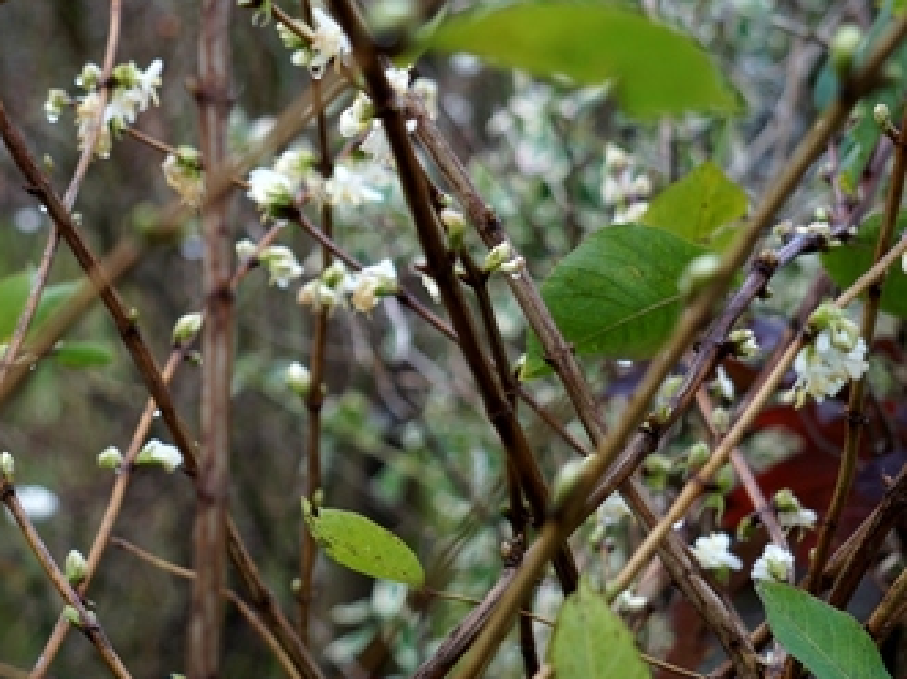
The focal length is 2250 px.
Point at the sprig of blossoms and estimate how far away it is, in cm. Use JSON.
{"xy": [828, 357], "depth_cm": 48.9}
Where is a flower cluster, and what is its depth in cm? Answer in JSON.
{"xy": [108, 102], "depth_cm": 53.7}
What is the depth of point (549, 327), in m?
0.516
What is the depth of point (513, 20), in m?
0.357
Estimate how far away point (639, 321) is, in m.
0.532
